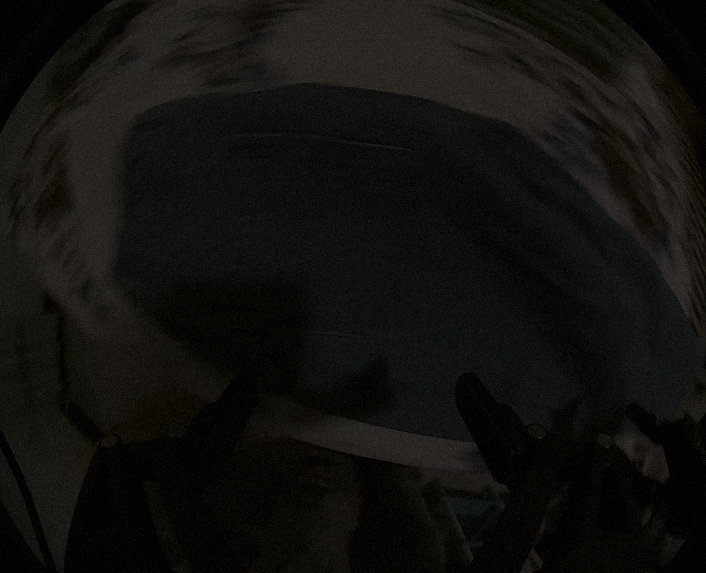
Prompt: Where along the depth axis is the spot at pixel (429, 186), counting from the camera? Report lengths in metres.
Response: About 0.170 m.

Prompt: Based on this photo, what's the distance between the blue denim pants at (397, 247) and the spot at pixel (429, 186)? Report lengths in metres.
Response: About 0.050 m.

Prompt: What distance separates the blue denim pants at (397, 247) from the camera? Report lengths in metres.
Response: About 0.175 m.

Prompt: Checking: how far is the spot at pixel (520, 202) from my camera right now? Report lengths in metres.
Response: About 0.165 m.

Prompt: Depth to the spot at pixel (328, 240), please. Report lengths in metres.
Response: About 0.176 m.

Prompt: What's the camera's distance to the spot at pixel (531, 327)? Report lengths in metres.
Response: About 0.180 m.

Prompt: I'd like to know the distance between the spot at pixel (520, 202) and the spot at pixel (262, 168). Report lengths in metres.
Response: About 0.196 m.

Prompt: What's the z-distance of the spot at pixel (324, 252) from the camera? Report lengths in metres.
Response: About 0.177 m.

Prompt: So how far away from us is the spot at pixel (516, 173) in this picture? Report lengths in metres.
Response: About 0.163 m.

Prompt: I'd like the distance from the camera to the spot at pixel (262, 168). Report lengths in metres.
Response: About 0.170 m.

